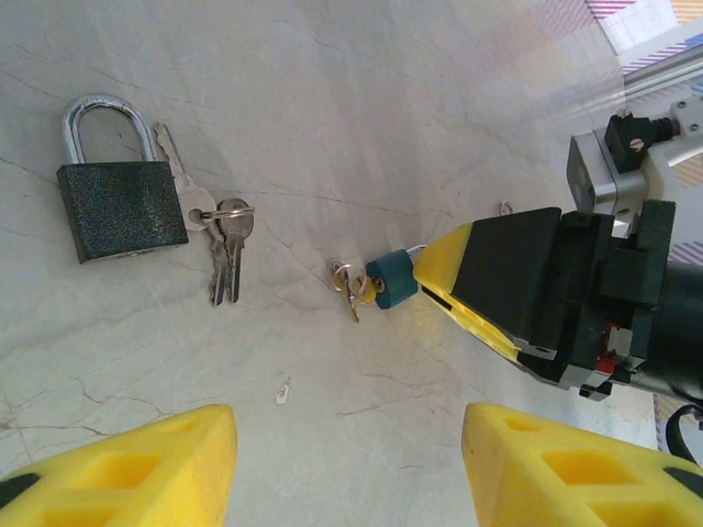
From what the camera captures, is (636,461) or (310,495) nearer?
(636,461)

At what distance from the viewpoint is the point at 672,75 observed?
69.0 cm

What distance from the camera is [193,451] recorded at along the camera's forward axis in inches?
2.75

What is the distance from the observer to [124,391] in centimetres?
13.3

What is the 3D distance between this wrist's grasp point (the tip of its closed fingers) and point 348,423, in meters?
0.107

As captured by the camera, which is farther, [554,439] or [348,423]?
[348,423]

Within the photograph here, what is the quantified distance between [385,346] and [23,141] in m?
0.165

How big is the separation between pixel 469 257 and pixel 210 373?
0.114 metres

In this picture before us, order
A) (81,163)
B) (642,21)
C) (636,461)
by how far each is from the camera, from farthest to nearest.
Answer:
(642,21) > (81,163) > (636,461)

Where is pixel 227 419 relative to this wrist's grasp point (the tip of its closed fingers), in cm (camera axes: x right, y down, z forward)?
(-2.5, -0.4, -0.6)

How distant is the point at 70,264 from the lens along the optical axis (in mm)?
127

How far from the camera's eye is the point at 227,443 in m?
0.088

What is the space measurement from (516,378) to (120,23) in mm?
305

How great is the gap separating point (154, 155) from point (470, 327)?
148 mm

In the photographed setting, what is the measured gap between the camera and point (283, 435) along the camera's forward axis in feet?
0.557

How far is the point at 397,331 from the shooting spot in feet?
0.738

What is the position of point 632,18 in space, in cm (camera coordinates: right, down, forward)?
(42.2, -36.3, 62.8)

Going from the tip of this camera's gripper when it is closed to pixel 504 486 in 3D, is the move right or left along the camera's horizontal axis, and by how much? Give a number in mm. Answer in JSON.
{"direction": "right", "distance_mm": 26}

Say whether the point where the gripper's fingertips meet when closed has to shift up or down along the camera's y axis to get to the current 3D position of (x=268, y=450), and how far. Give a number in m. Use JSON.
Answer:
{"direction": "down", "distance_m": 0.036}

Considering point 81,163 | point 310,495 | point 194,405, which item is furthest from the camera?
point 310,495

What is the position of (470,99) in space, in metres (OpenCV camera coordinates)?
(0.092, -0.122, 0.315)

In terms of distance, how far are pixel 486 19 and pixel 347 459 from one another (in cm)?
35.2

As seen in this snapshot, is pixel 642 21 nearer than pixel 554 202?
No

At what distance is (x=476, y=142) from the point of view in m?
0.312

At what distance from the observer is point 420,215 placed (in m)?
0.252

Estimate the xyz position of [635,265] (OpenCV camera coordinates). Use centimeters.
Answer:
(10.1, 0.0, 14.8)

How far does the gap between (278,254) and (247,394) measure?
0.187ft
